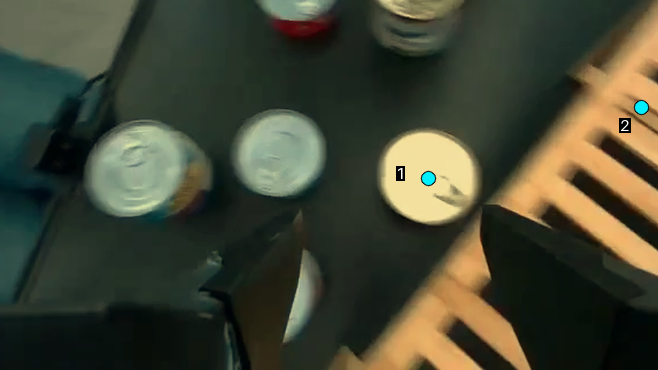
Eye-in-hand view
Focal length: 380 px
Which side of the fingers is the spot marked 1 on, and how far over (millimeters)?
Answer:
Probably 59 millimeters right.
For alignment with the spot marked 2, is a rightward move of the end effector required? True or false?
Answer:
true
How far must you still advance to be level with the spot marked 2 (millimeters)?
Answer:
About 116 millimeters.
